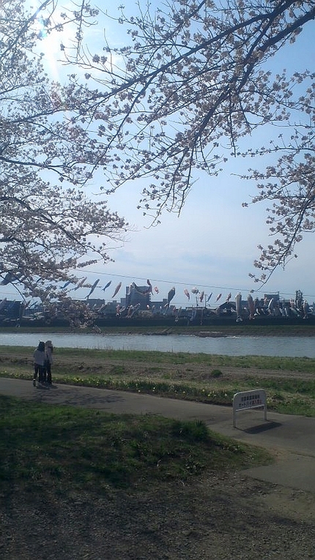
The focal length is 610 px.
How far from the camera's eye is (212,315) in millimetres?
73375

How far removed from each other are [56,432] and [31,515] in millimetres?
2699

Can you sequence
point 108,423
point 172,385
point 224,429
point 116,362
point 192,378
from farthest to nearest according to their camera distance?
1. point 116,362
2. point 192,378
3. point 172,385
4. point 224,429
5. point 108,423

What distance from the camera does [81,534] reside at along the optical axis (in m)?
5.46

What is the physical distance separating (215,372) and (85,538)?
50.6 ft

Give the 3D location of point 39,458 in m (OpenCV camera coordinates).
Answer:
(-1.40, 2.11, 7.22)

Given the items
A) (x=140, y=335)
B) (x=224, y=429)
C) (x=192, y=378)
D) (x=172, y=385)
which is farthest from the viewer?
(x=140, y=335)

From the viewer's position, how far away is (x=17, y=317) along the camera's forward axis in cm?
6506

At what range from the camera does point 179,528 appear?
5625mm

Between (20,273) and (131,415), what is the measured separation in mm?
8164

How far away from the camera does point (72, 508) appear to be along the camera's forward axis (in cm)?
598

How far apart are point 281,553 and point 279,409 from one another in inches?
306

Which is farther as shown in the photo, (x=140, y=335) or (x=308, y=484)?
(x=140, y=335)

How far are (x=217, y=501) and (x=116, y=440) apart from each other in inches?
76.8

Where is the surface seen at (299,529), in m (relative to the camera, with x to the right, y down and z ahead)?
(1.34, 2.34, 5.74)

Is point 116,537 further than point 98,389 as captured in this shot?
No

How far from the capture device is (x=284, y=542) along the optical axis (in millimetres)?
5457

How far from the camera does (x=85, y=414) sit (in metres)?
9.93

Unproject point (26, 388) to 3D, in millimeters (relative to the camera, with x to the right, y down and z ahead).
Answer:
(-3662, 3019, 17047)

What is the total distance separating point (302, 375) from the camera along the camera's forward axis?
21406mm

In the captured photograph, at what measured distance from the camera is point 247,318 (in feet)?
219

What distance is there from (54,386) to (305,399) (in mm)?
7157

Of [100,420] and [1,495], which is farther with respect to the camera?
[100,420]
